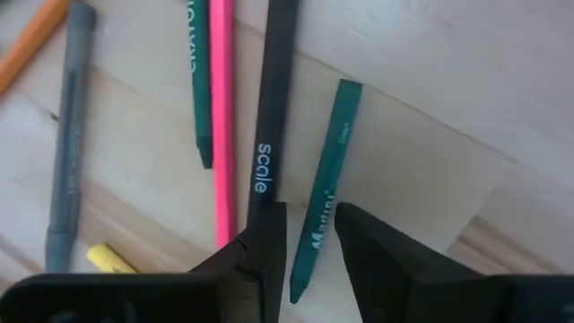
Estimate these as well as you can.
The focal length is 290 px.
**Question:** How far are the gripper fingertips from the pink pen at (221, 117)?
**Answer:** 49 mm

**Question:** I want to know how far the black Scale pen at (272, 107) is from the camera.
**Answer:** 96 mm

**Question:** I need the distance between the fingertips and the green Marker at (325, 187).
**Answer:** 16 mm

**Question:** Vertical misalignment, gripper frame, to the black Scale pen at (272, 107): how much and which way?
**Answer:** Up 39 mm

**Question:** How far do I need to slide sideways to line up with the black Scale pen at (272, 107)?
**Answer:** Left 16 mm

